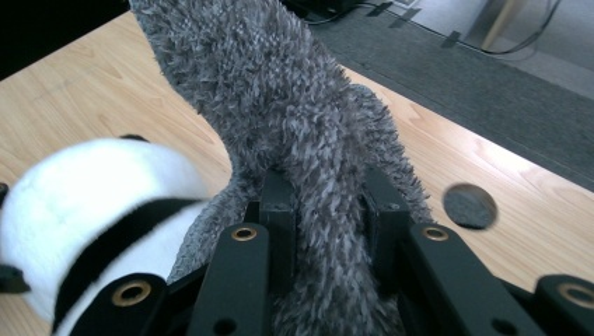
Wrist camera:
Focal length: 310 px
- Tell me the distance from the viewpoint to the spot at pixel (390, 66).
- 130.0 centimetres.
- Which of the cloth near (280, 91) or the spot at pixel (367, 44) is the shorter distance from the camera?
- The cloth near (280, 91).
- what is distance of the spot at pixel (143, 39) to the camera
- 43.6 centimetres.
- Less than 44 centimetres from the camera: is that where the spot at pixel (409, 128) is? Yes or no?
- Yes.
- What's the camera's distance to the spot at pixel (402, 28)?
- 143.1 centimetres.
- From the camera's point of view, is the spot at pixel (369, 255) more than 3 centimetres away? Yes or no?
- Yes.
